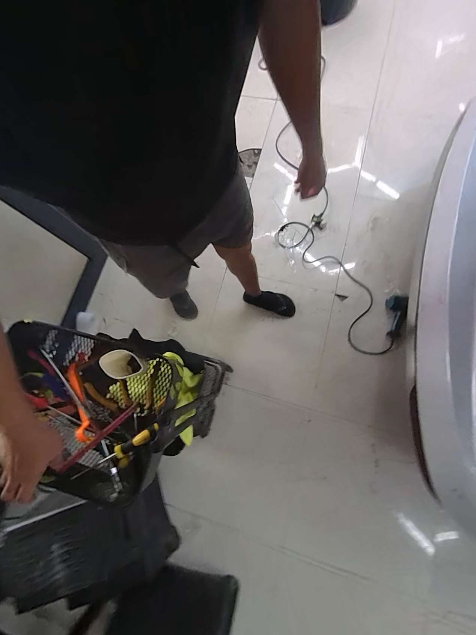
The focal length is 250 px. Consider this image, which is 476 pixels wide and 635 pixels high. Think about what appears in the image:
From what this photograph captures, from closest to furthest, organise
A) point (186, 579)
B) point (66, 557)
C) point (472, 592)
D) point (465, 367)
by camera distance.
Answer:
point (465, 367) < point (66, 557) < point (186, 579) < point (472, 592)

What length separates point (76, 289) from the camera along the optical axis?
1.357 metres

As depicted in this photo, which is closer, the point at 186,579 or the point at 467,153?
the point at 467,153

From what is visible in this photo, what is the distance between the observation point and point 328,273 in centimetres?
132.0

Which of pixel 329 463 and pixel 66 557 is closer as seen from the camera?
pixel 66 557

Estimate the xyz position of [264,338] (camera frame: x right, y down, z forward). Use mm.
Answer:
(139, 110, 1302)

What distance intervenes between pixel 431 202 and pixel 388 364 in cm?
68.6

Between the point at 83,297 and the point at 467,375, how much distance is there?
1.667m

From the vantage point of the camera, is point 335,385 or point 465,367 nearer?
point 465,367

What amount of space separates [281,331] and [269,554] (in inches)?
41.79

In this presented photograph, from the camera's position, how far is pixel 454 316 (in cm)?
72.4

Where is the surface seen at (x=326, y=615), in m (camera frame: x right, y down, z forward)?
(0.375, 1.260, 1.049)

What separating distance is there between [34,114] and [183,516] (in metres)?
1.492

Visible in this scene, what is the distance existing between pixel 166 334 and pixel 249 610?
127.2 cm

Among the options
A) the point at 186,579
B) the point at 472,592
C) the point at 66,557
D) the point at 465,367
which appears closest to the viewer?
the point at 465,367

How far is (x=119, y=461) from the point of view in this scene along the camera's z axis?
55.2 cm

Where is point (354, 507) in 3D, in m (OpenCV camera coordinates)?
(0.535, 0.873, 1.141)

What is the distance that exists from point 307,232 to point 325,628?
1.799 metres

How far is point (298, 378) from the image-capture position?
48.08 inches

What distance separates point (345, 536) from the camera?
3.656ft

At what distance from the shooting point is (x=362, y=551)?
1085 millimetres

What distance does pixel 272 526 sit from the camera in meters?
1.190

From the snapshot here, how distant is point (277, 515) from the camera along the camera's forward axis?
1.196m
